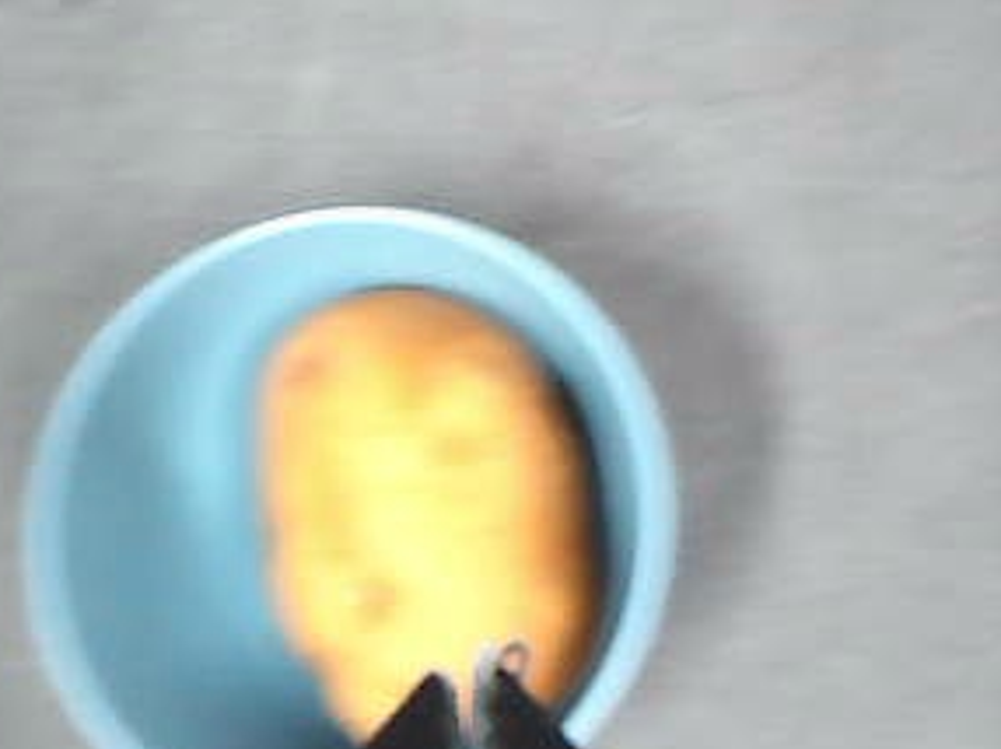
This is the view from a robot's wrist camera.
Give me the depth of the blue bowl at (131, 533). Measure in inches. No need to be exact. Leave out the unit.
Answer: 13
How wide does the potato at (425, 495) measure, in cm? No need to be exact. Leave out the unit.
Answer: 6
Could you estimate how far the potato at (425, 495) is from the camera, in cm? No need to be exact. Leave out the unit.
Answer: 29
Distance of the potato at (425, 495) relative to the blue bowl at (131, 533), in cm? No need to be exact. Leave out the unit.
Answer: 7
